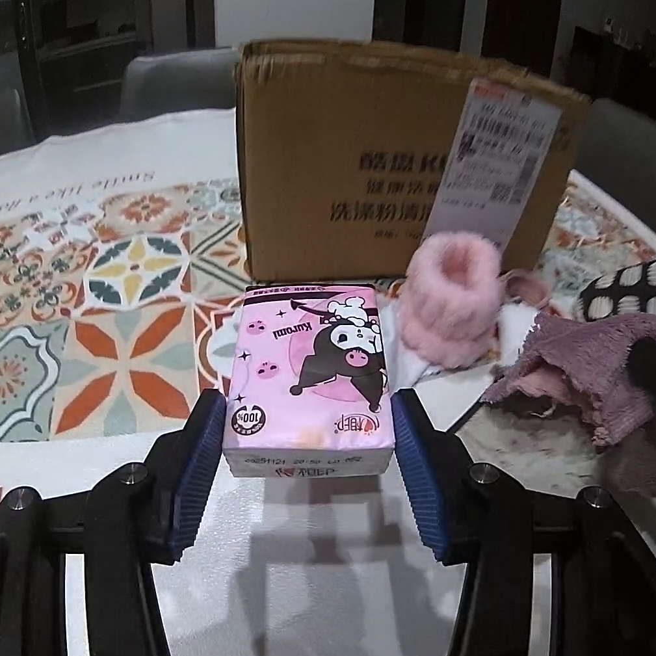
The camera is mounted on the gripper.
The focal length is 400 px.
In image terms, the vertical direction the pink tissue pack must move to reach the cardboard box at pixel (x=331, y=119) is up.
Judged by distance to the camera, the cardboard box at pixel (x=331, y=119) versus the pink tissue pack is farther.
